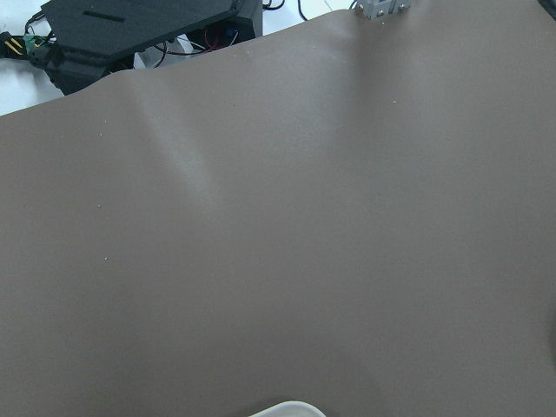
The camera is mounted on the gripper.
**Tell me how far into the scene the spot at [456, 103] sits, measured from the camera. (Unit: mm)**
476 mm.

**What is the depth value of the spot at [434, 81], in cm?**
49 cm.

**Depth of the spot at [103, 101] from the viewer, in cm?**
46 cm.

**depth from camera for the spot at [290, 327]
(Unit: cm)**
36 cm.

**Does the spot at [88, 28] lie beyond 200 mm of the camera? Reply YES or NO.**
YES.

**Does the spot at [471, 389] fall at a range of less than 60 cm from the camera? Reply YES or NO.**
YES.

